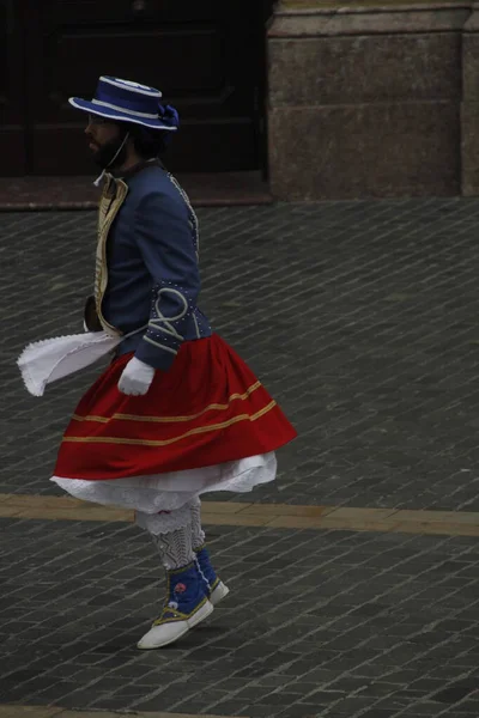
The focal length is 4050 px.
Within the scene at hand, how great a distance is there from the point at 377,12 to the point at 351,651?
14.6 metres

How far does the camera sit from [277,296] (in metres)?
23.5

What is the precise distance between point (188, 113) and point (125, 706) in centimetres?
1763

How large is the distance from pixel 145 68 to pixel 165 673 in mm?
16922

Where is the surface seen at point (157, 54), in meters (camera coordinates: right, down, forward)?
(-0.60, -2.22, 29.55)

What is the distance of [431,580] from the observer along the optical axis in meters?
14.6

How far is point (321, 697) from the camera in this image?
12312 mm

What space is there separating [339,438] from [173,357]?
5.61 meters

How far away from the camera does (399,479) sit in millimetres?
17234

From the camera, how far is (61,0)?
1161 inches

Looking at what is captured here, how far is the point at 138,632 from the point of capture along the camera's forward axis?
1377cm

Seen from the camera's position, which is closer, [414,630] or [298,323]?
[414,630]

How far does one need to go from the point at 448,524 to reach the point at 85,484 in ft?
9.73

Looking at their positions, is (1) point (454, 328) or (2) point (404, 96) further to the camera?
(2) point (404, 96)

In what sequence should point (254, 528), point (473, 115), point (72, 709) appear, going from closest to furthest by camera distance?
point (72, 709) → point (254, 528) → point (473, 115)

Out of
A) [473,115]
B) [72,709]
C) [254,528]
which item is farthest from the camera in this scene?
[473,115]

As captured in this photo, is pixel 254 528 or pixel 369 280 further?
pixel 369 280

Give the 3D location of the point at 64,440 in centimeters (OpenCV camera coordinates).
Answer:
(-58, 27, 1341)

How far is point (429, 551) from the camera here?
50.1 feet

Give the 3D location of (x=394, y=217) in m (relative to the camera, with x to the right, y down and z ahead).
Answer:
(1.03, -0.94, 26.84)

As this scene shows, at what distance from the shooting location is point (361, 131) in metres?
27.5

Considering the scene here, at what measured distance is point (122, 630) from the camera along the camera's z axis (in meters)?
13.8

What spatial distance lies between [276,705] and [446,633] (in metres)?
1.34
